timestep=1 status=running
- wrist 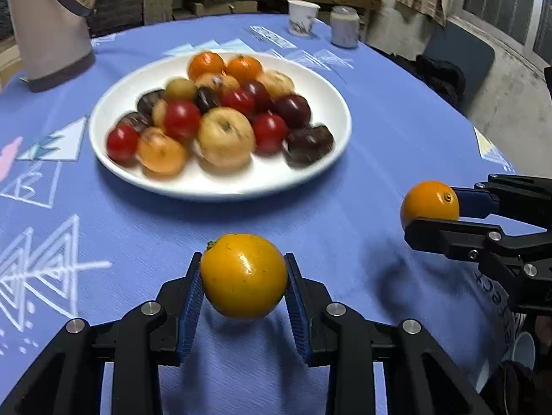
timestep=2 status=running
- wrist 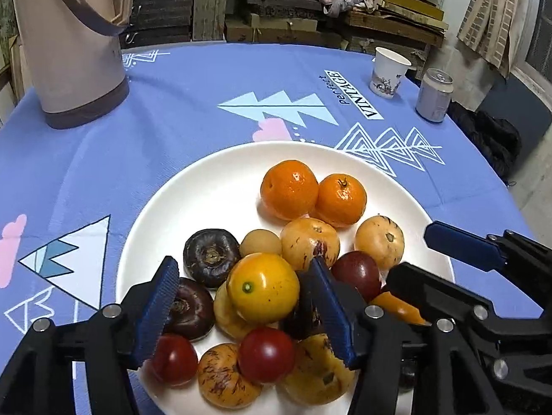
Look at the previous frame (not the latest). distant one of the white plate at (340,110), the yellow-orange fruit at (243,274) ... the white plate
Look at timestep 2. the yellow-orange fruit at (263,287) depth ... 118 millimetres
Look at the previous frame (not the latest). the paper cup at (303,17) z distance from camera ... 472 millimetres
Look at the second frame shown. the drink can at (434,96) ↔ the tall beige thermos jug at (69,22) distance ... 570 millimetres
